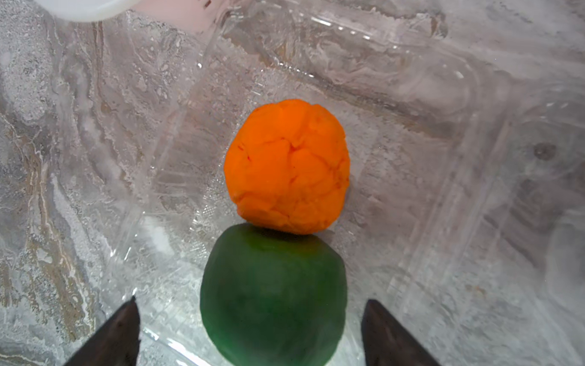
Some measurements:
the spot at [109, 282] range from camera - 0.196 m.
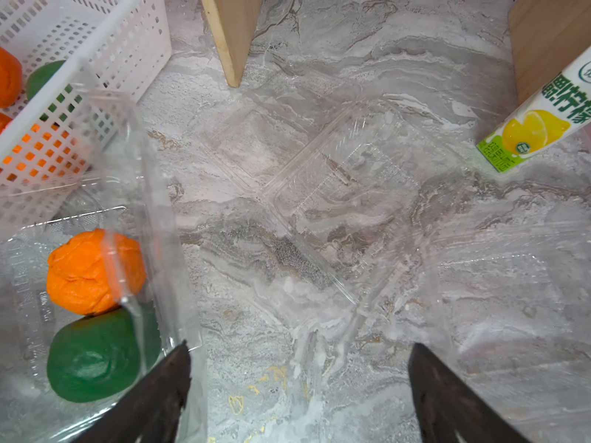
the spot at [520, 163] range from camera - 0.277 m.
